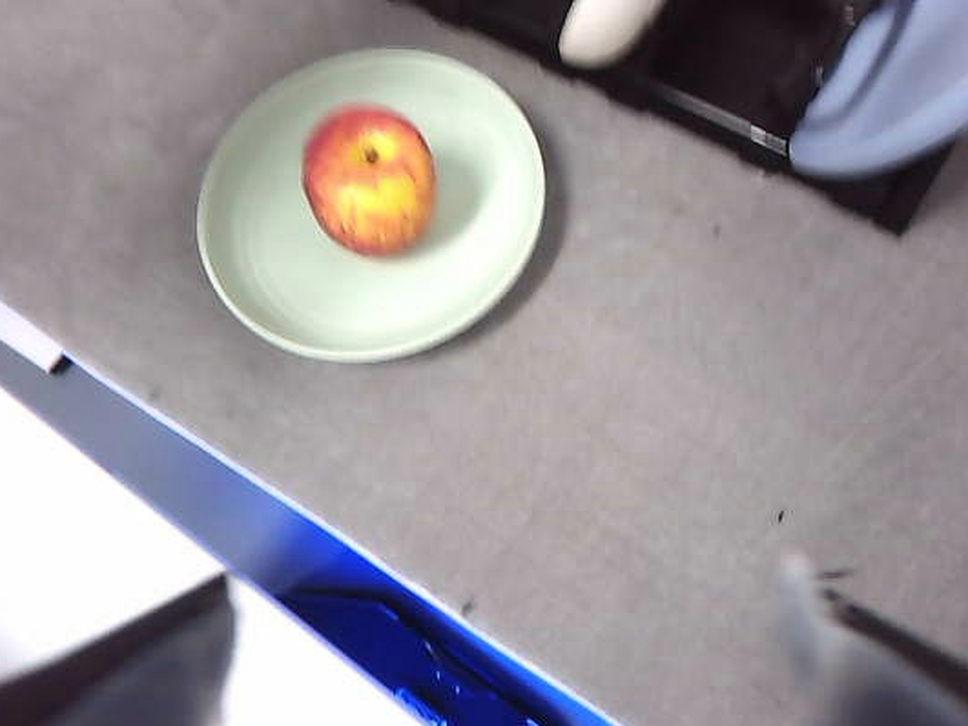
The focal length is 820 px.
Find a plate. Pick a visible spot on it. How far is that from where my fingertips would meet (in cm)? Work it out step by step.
Where the fingertips would meet: at (517, 593), depth ≈ 13.4 cm
Plate: at (449, 203), depth ≈ 48.5 cm
Ahead = object depth - fingertip depth = 48.5 - 13.4 = 35.1 cm
Right of the fingertips ≈ -4.0 cm
Down from the fingertips ≈ -16.3 cm
Distance = √(ahead² + right² + down²) = √(35.1² + (-4.0)² + (-16.3)²) = 38.9 cm
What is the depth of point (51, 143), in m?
0.526
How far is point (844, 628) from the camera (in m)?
0.113
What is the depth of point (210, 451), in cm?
45.3
